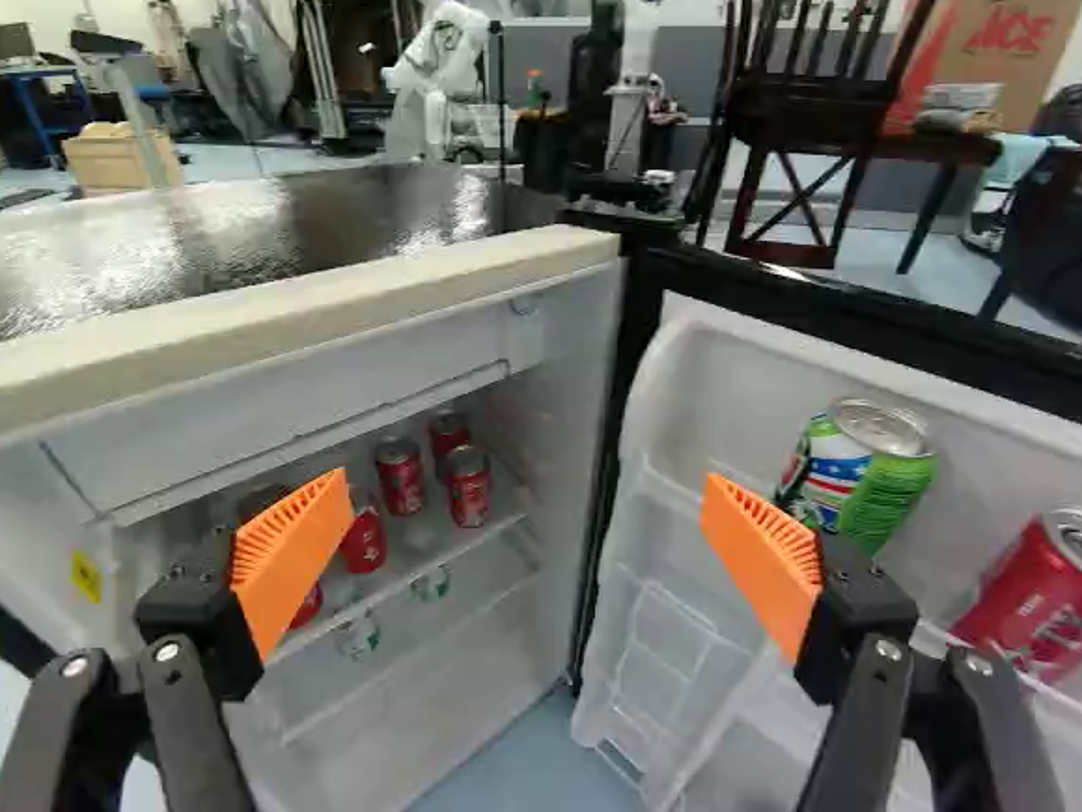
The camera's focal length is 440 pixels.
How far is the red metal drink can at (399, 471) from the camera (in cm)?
60.8
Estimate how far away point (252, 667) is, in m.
0.12
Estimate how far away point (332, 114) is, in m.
4.55
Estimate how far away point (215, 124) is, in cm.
575.7
